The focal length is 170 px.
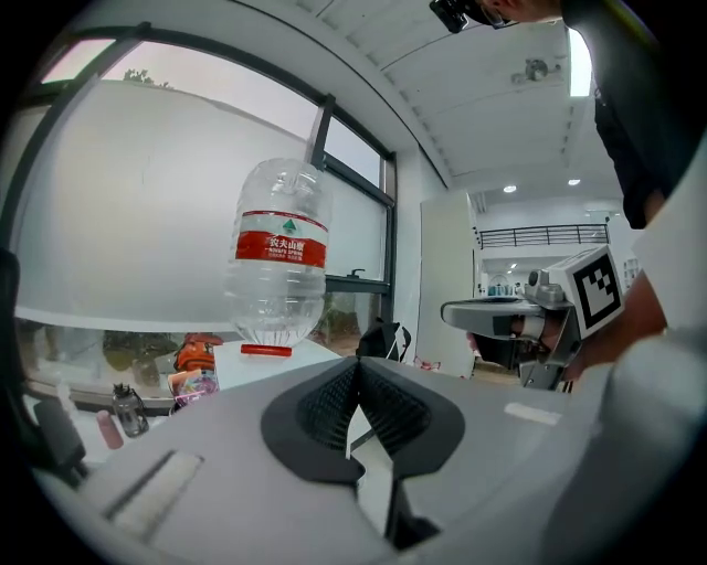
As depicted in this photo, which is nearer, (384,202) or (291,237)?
(291,237)

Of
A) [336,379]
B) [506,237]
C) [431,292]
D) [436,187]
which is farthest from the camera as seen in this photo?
[506,237]

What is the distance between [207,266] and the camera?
586 mm

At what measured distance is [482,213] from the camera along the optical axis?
481.1 cm

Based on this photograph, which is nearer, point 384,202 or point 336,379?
point 336,379

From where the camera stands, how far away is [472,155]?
1549 millimetres

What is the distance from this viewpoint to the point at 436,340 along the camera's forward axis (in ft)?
3.707

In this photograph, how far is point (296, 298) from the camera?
12.52 inches

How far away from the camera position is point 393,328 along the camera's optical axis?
3.375 feet

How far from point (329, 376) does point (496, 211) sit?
696.9cm

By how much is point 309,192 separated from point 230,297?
0.277 metres

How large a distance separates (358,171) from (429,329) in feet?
4.630

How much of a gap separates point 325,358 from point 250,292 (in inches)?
9.28

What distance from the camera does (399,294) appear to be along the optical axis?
1391 millimetres

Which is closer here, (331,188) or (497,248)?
(331,188)

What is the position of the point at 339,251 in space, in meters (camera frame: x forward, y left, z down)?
(1.089, 0.109, -0.199)

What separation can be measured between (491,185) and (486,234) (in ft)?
13.155

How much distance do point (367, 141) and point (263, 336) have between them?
177.1 centimetres

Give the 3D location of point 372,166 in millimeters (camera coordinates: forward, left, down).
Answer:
(1409, -161, -1109)

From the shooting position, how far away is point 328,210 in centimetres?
38.5

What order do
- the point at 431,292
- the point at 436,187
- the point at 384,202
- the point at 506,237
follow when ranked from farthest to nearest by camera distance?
the point at 506,237 > the point at 436,187 > the point at 384,202 > the point at 431,292

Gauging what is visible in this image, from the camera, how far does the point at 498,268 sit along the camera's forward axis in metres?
4.600

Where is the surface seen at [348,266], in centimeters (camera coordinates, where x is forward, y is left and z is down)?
(115.5, 5.3, -10.1)
